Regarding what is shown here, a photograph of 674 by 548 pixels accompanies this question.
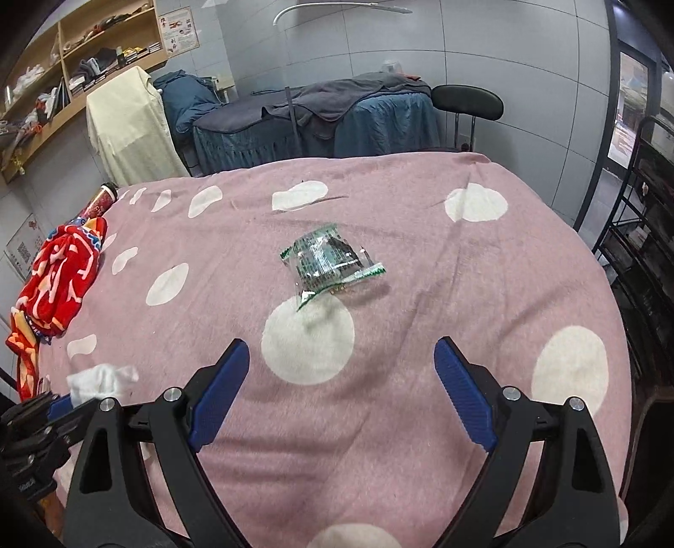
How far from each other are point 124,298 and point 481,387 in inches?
15.52

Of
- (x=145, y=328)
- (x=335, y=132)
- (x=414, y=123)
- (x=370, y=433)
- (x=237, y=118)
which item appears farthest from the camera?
(x=237, y=118)

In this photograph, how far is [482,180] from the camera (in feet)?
0.770

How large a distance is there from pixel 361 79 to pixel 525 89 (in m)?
0.666

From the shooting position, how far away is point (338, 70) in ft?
4.016

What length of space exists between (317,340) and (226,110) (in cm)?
184.6

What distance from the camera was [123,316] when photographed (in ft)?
0.764

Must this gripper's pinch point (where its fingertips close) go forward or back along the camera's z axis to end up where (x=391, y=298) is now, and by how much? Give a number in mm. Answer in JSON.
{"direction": "forward", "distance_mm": 51}

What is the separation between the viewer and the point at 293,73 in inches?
58.26

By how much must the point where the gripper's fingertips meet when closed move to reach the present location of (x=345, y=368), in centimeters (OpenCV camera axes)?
(0.2, 3.1, 4.2)

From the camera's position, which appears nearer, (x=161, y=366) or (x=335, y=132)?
(x=161, y=366)

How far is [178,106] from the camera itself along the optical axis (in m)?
1.480

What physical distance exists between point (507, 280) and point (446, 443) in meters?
0.118

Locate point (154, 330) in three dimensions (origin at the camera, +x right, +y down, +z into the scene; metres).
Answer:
(-0.187, 0.058, 0.205)

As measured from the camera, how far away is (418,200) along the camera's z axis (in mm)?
235

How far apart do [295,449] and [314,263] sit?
0.136m

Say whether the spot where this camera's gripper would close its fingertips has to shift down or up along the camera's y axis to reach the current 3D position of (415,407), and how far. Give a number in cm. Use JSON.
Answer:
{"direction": "down", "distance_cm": 5.3}

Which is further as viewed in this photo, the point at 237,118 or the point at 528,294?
the point at 237,118

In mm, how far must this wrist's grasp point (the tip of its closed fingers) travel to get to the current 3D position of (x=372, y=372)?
54

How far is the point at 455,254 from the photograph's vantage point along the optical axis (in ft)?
0.600

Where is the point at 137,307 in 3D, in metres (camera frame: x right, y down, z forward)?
(-0.248, 0.043, 0.240)

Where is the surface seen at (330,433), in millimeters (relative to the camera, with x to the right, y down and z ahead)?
(-8, 112, 155)

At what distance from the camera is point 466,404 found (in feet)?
0.252

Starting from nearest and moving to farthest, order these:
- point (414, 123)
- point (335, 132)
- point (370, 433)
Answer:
point (370, 433) → point (335, 132) → point (414, 123)

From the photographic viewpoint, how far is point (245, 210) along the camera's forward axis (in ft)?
1.007

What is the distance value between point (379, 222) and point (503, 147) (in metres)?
1.073

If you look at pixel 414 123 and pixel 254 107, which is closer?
pixel 414 123
